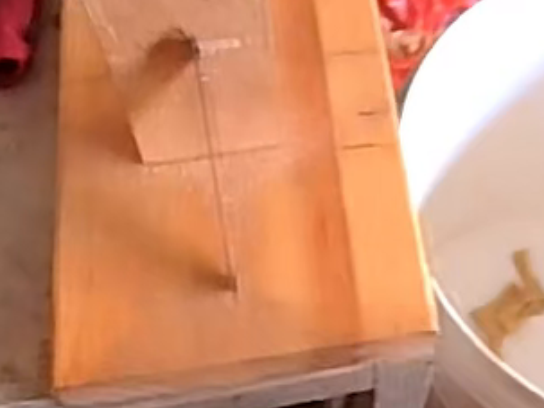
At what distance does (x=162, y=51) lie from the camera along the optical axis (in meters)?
0.35

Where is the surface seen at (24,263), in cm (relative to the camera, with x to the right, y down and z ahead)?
(-10.2, 2.4, 43.2)

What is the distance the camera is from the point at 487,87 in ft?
2.05

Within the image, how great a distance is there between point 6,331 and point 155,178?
84 mm

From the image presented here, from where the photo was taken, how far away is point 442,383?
54.1cm

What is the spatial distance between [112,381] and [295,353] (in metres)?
0.07

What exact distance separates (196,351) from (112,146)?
9.3 cm

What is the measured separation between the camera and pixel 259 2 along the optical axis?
33.0cm

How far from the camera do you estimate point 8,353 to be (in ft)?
1.35

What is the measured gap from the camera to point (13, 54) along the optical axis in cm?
44.7

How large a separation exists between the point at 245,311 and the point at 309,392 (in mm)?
76

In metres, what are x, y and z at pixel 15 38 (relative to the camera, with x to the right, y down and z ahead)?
(-0.114, -0.073, 0.453)

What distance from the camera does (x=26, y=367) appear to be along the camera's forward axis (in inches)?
16.13

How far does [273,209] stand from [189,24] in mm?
94

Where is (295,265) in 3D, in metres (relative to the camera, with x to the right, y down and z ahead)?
(0.009, 0.023, 0.390)

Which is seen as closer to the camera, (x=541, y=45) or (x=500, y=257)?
(x=541, y=45)

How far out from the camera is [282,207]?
15.80 inches

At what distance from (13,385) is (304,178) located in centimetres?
13.7

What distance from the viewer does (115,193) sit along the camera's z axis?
0.41 m
